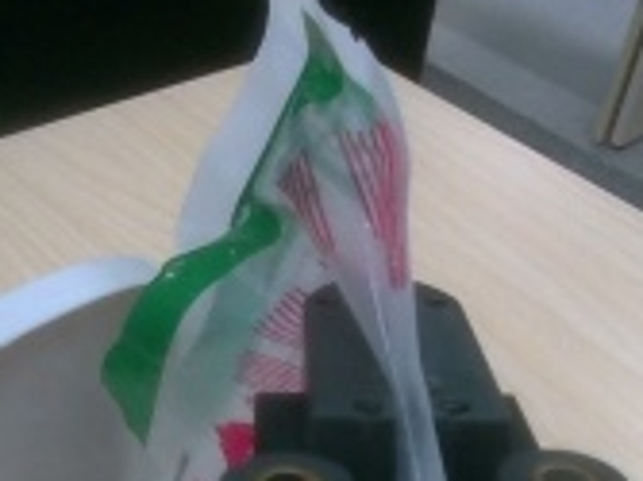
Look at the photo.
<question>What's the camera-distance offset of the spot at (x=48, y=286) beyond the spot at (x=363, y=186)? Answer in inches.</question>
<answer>1.4 inches</answer>
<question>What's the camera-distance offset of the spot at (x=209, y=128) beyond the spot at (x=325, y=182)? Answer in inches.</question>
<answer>16.4 inches</answer>
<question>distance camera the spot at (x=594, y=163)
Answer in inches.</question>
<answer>71.4 inches</answer>
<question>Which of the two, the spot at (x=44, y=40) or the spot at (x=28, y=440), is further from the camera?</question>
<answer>the spot at (x=44, y=40)</answer>
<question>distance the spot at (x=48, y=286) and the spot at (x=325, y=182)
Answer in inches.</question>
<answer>2.3 inches</answer>
